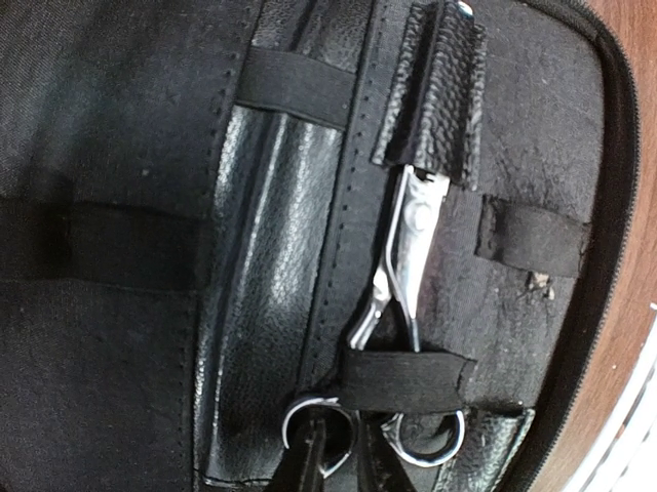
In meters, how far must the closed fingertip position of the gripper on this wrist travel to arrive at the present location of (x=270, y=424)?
0.022

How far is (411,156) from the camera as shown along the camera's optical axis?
8.5cm

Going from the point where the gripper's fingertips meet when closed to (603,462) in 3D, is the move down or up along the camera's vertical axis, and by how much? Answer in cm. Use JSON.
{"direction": "down", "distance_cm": 5.1}

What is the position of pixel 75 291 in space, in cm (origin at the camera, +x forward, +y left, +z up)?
(6.9, 6.5, -0.9)

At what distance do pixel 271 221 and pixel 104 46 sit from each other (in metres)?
0.065

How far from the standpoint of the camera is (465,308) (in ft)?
0.309

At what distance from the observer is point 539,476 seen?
11.4 cm

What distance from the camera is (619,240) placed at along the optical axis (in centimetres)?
8.4

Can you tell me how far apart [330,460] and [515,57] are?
0.456 feet

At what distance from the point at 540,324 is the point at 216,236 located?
0.100 metres

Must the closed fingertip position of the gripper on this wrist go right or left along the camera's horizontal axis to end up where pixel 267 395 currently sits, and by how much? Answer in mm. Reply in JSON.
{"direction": "left", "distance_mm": 22}

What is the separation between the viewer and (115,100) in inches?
2.61

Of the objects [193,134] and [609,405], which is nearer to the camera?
[193,134]

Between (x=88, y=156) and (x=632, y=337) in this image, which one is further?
(x=632, y=337)

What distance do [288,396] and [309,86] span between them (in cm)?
8.7

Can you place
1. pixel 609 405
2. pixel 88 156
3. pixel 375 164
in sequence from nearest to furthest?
pixel 88 156 → pixel 375 164 → pixel 609 405

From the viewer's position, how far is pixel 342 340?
94 millimetres

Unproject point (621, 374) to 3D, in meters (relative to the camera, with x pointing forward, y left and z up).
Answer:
(0.110, -0.125, -0.052)

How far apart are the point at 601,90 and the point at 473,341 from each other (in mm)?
98

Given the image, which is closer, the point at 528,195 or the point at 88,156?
the point at 88,156

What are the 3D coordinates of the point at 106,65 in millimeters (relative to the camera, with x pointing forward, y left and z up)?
(63, 57, 47)

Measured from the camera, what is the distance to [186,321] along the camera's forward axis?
8.6cm

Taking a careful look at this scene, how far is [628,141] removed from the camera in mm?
82

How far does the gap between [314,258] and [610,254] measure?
0.093 meters

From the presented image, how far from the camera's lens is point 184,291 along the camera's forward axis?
0.084m

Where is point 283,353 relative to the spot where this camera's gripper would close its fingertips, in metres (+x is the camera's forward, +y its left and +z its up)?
(0.000, 0.016, 0.026)

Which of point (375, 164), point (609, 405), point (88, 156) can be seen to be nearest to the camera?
point (88, 156)
